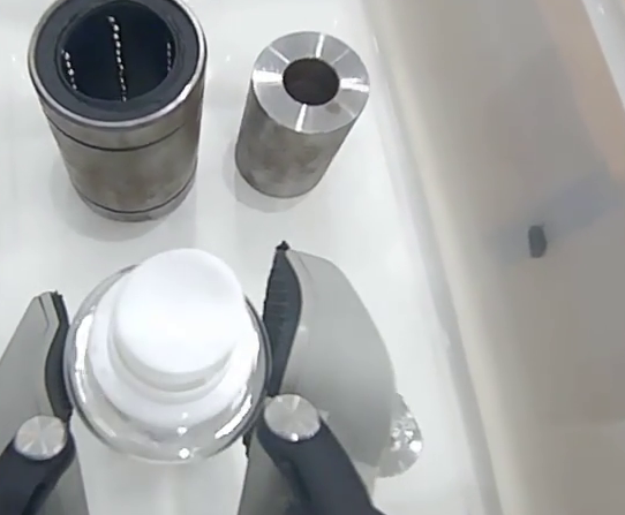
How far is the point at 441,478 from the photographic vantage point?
20.7cm

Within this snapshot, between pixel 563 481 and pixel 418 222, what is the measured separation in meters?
0.105

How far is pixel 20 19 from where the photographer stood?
8.88 inches

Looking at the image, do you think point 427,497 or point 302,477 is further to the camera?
point 427,497

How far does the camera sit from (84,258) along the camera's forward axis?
0.200 meters

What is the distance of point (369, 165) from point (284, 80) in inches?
2.57

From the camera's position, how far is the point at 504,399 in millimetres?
204

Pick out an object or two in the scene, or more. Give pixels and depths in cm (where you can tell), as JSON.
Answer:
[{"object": "translucent bin", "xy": [620, 90], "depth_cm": 14.8}, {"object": "white stepped plug", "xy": [171, 330]}]

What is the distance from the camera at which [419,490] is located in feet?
0.670

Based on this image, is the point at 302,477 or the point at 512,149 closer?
the point at 302,477

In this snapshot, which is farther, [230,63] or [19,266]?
[230,63]

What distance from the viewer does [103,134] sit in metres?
0.147

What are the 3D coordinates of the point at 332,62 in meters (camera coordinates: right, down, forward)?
(0.005, -0.063, 0.189)

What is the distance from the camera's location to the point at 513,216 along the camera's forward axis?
0.190m

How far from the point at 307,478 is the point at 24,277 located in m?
0.158

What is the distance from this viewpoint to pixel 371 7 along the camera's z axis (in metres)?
0.261

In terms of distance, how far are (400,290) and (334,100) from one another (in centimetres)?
8.1

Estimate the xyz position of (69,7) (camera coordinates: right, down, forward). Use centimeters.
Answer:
(-7.2, -7.5, 15.6)
